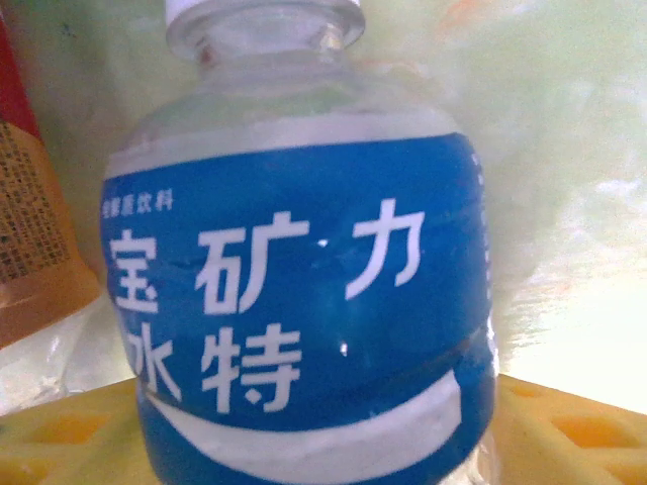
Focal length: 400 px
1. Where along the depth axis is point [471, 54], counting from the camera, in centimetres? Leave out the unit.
9.1
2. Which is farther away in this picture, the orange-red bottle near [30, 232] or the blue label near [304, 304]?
orange-red bottle
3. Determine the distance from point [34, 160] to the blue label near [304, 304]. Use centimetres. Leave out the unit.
7.7
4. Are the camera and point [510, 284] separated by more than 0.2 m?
No
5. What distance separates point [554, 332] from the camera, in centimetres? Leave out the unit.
10.2
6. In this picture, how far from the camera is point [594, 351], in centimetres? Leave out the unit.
10.1
